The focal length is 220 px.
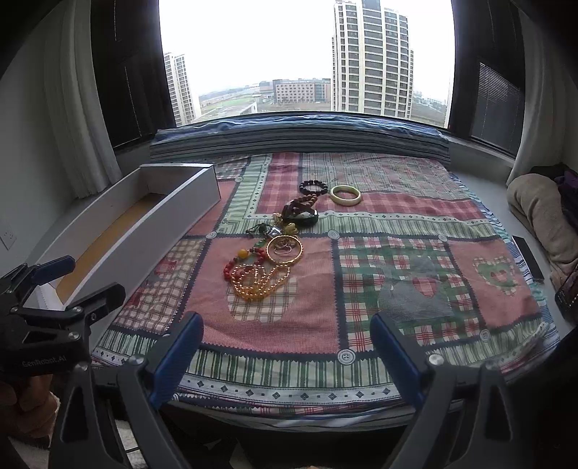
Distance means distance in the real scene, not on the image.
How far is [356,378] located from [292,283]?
17.3cm

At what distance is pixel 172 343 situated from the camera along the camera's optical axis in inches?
3.14

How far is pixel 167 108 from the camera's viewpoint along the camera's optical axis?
73.7 centimetres

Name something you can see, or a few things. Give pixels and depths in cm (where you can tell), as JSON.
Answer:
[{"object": "dark remote-like bar", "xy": [527, 258]}, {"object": "white box", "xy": [173, 217], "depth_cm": 40.8}, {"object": "cream bangle", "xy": [346, 195]}, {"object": "gold bangle", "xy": [284, 250]}, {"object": "dark bead bracelet", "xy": [313, 188]}, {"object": "gold bead necklace", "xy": [258, 280]}]

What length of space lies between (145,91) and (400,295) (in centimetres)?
119.1

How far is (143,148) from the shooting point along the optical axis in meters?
0.747

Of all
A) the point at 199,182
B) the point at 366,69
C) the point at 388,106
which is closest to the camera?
the point at 199,182

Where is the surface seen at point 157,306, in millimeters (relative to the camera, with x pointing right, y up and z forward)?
(-211, -95, 314)

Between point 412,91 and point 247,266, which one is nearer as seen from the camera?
point 247,266

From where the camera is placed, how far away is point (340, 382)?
227 millimetres

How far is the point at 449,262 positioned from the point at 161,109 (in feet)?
3.763

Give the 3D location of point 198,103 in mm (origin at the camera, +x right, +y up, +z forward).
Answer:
(-378, 634, 758)

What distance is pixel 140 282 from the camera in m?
0.356

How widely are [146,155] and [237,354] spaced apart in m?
0.928

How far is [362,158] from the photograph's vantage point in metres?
0.662

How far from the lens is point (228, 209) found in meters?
0.510

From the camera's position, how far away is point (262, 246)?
1.357ft

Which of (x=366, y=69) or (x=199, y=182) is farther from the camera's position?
(x=366, y=69)
